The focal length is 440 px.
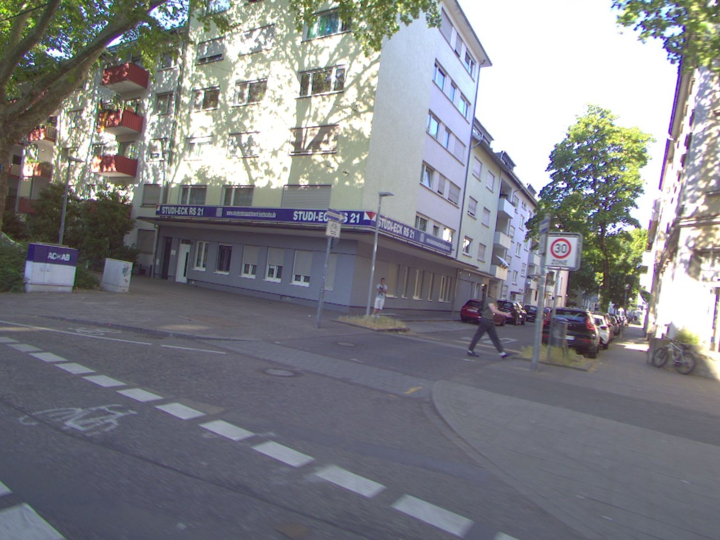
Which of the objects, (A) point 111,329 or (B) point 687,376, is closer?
(A) point 111,329

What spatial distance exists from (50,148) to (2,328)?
123 ft

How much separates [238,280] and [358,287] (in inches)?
280

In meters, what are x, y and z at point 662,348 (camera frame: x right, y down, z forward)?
(9.55, 2.40, 13.80)

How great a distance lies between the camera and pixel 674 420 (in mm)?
6799

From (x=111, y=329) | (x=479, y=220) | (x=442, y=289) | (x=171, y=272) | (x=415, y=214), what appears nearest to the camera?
(x=111, y=329)

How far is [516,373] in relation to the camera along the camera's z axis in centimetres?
959

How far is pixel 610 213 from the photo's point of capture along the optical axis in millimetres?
25627

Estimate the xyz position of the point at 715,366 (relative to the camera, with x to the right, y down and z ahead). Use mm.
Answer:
(10124, 2645, 12428)

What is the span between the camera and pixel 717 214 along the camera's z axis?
1387cm

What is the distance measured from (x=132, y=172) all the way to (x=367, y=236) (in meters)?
19.2

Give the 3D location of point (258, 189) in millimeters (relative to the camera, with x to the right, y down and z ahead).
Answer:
(-5244, -4000, 23204)

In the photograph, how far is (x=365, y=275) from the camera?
66.2 feet

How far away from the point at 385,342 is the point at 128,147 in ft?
87.7

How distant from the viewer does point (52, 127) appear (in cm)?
3750

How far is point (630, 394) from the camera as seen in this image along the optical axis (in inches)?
336

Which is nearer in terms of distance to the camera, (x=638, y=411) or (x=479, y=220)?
(x=638, y=411)

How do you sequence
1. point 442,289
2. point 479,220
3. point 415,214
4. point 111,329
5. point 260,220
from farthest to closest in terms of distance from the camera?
point 479,220, point 442,289, point 415,214, point 260,220, point 111,329

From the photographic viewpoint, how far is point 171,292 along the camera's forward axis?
18.6 meters

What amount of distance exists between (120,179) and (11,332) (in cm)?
2574

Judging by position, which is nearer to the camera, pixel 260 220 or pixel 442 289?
pixel 260 220

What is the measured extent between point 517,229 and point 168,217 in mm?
32635

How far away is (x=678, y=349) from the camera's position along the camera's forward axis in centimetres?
1344
